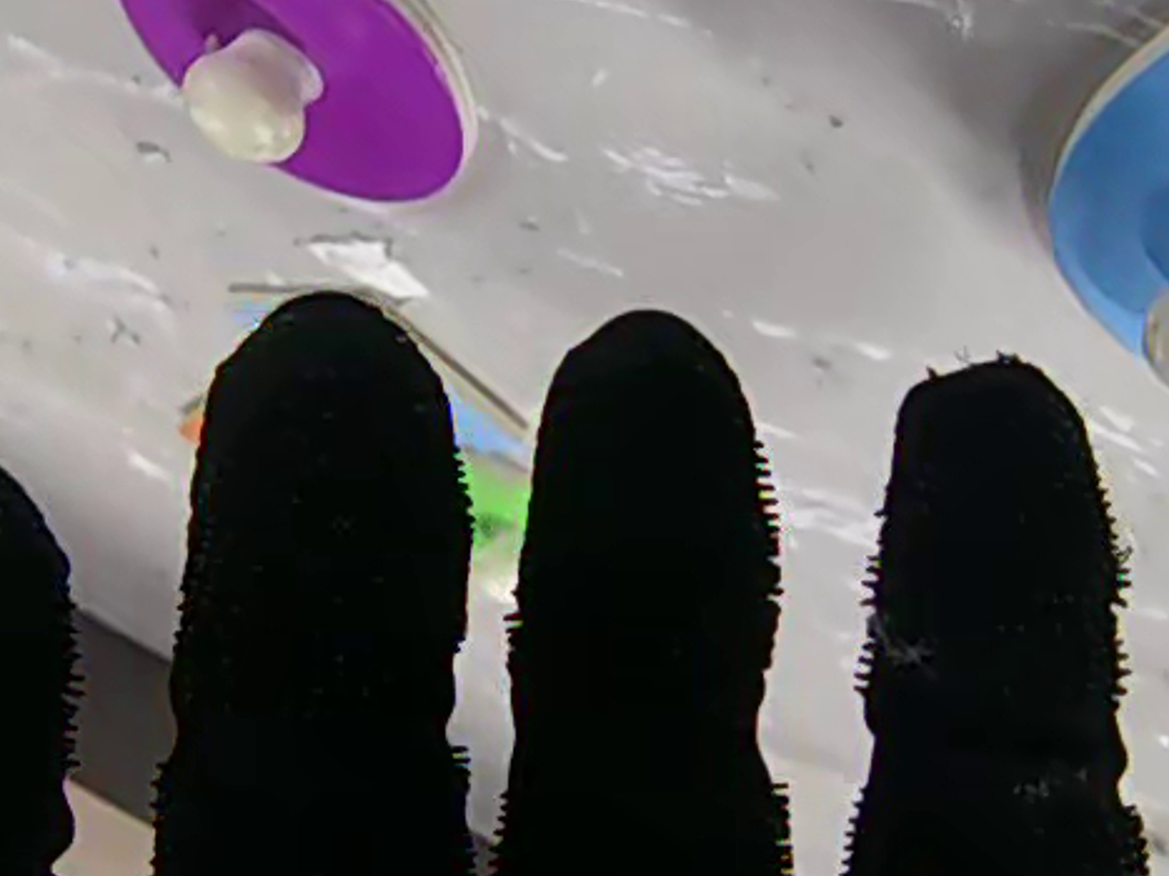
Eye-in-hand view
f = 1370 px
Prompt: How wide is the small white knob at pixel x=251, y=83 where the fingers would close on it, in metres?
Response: 0.013

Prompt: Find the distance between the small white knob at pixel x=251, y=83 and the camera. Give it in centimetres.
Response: 14.6

